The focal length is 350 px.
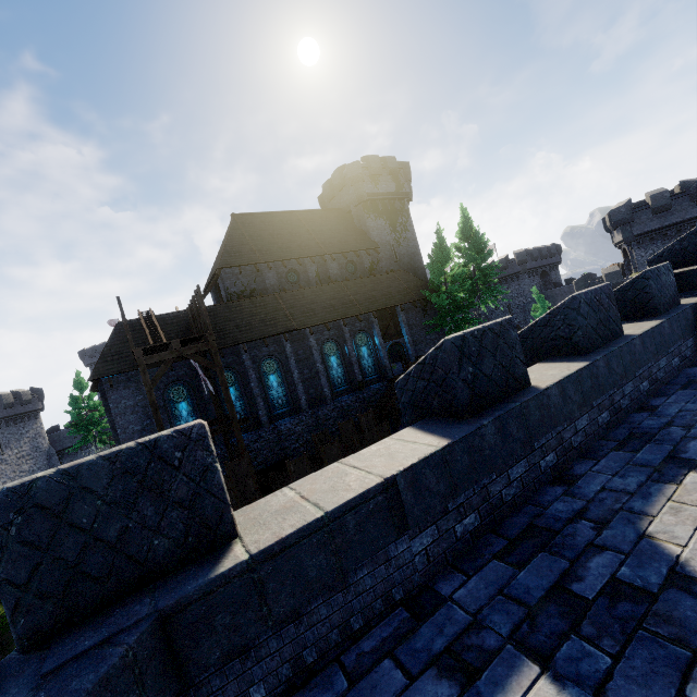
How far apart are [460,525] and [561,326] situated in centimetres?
403

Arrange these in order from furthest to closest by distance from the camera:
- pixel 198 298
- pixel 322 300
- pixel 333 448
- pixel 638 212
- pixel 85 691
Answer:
1. pixel 638 212
2. pixel 322 300
3. pixel 333 448
4. pixel 198 298
5. pixel 85 691

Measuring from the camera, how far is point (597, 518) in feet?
11.1

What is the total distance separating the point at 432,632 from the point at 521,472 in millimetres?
2034

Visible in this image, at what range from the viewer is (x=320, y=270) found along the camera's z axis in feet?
101

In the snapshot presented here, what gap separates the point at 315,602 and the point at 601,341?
19.2 ft

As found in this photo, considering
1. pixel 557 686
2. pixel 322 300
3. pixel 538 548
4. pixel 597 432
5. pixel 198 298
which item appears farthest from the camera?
pixel 322 300

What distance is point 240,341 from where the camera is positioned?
23188mm

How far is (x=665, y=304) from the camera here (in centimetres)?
735

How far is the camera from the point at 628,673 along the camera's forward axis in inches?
80.7

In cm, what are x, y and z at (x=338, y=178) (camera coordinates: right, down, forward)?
(-103, -1692, 3459)

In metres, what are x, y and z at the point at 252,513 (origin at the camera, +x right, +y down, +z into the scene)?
(-0.87, 1.49, 3.15)

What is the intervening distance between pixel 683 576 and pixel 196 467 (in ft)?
12.2

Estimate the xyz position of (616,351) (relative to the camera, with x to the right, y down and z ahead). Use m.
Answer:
(4.20, 0.04, 5.46)

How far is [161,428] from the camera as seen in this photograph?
1460 centimetres

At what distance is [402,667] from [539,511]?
2.14 meters

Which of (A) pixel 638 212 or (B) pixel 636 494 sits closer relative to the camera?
(B) pixel 636 494

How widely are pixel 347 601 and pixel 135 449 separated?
205cm

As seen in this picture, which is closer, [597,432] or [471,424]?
[471,424]

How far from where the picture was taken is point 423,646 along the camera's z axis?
8.44ft

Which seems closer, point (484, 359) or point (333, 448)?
point (484, 359)

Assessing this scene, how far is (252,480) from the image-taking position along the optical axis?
1616 centimetres

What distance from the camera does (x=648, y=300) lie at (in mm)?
7184
